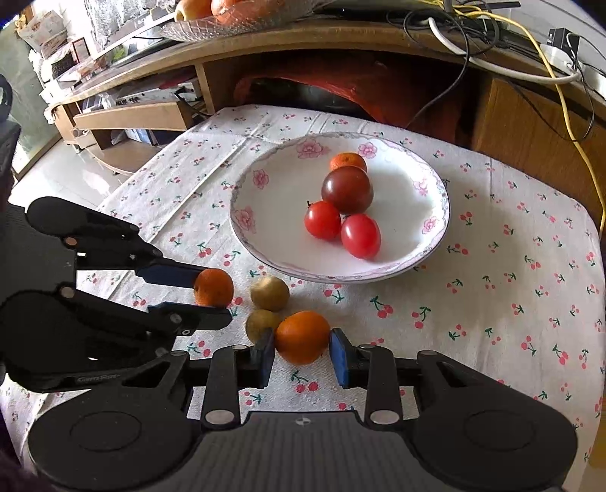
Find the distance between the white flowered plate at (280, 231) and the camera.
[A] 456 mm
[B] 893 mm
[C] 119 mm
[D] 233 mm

[D] 233 mm

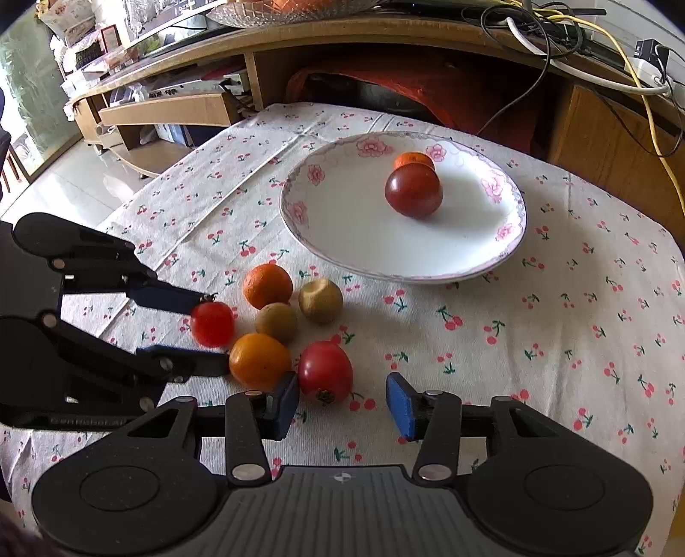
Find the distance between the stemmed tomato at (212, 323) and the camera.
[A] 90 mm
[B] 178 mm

[B] 178 mm

